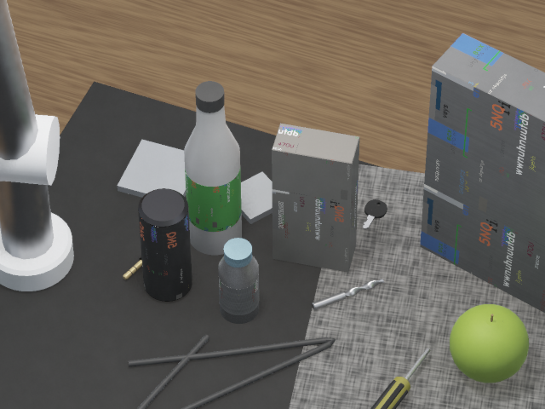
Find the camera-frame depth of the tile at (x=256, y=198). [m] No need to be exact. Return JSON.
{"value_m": 2.6}
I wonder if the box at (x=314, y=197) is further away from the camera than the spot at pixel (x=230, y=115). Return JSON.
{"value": false}
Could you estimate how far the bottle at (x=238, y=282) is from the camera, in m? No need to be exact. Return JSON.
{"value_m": 2.4}
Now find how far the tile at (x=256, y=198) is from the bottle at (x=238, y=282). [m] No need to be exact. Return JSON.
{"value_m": 0.2}
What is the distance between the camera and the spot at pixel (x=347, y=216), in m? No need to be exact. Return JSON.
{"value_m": 2.5}
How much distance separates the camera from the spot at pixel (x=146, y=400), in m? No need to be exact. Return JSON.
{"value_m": 2.4}
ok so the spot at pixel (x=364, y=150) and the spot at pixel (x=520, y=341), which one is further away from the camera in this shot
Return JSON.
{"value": "spot at pixel (x=364, y=150)"}
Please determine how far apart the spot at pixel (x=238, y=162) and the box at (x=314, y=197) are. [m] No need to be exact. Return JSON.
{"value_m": 0.1}
